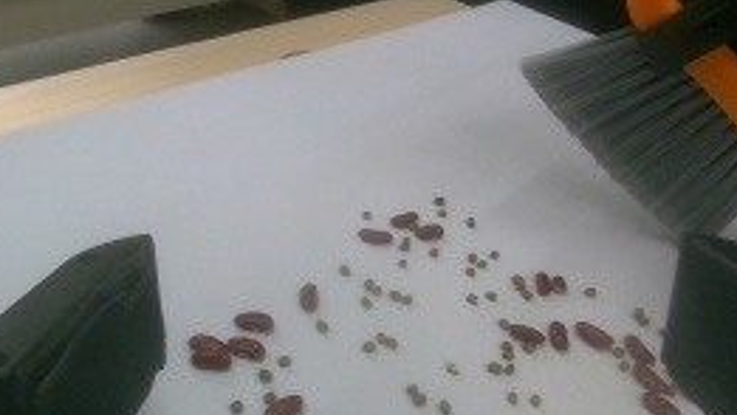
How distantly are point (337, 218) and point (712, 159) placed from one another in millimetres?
195

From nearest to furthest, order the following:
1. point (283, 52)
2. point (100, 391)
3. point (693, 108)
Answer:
point (100, 391)
point (693, 108)
point (283, 52)

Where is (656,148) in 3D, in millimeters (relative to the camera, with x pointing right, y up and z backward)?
(144, 29, -310)

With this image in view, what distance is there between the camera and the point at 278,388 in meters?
0.240

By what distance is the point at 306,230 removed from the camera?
31.9 centimetres

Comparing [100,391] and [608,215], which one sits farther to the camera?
[608,215]

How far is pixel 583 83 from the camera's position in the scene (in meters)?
0.305

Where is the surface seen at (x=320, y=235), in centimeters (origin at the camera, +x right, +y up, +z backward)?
(-2.5, -1.5, -31.6)

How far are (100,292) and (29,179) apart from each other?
294 mm

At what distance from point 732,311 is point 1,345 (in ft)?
0.292

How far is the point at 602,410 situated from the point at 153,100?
326 millimetres

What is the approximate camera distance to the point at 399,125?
1.363 ft

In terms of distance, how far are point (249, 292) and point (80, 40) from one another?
144.1 centimetres

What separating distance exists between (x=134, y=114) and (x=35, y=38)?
1193 mm

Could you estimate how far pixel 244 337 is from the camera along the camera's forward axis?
0.254 m

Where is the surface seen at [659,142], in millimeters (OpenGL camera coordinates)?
(145, 32, -310)

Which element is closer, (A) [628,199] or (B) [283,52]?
(A) [628,199]

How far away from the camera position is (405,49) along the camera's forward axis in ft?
1.705

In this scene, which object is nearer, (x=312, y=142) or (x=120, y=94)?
(x=312, y=142)

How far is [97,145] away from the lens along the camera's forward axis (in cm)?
35.8

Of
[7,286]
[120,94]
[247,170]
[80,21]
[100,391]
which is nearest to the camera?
[100,391]

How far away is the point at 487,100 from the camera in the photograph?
46.1 cm

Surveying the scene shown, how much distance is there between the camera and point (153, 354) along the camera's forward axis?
0.088 m
